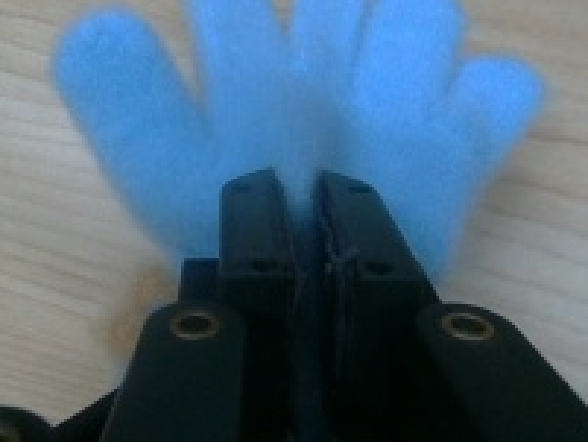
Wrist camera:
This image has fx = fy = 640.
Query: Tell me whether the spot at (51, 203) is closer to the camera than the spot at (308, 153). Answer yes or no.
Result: no
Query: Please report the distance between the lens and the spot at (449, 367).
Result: 2.7 inches
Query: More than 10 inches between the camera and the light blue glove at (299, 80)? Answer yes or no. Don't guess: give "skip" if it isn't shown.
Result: no
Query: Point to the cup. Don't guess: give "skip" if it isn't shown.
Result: skip
